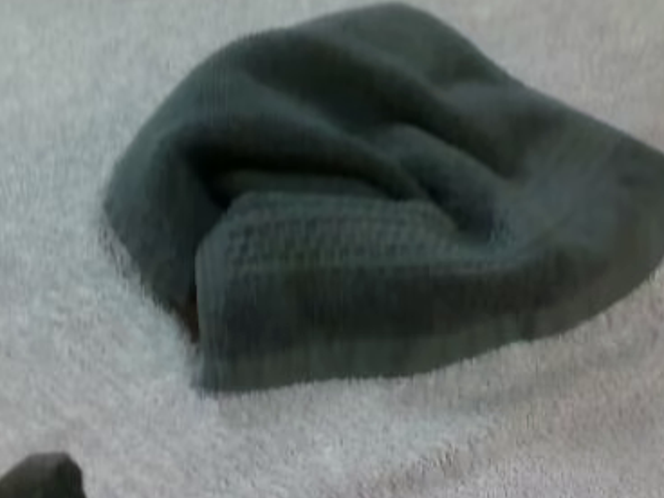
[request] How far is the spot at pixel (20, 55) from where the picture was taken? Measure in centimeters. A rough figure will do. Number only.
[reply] 50
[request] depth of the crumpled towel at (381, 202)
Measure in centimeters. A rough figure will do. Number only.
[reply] 46
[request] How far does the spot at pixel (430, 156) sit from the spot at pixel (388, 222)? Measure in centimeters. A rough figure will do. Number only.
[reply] 6
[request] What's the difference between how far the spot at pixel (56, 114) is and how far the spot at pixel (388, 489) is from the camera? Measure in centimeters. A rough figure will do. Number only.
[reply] 7
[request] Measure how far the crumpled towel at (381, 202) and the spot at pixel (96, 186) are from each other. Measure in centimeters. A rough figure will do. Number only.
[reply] 12
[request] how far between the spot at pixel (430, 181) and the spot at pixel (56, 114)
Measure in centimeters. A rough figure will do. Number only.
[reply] 17
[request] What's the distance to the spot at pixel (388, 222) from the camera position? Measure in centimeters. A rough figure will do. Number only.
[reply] 45
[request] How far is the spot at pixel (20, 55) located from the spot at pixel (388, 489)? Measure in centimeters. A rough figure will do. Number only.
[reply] 26
